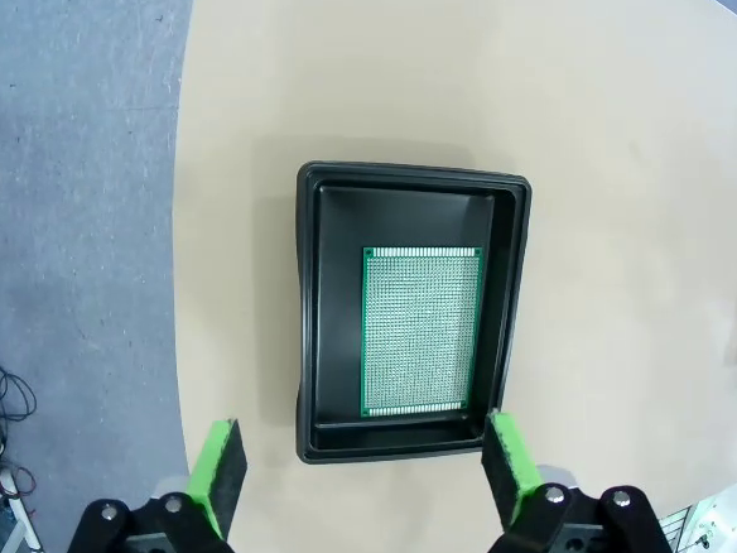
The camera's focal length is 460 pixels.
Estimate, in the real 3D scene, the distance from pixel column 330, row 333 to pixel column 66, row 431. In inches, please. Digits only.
52.7
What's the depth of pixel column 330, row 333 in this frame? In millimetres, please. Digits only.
289
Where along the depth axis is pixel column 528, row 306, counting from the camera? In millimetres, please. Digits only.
316
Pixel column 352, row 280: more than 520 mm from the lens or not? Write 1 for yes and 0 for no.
0
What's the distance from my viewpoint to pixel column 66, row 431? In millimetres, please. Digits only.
1150
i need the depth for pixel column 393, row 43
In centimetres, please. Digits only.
25.8
